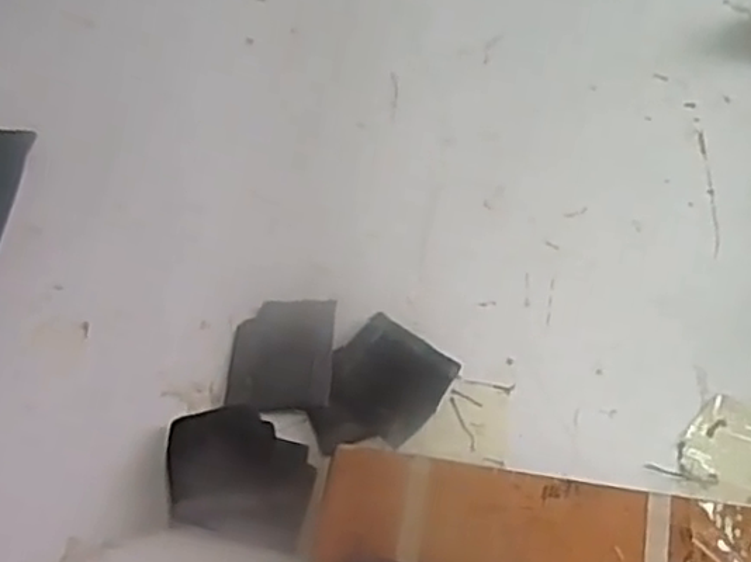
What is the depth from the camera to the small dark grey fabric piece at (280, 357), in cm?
40.9
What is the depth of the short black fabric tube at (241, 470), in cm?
38.8
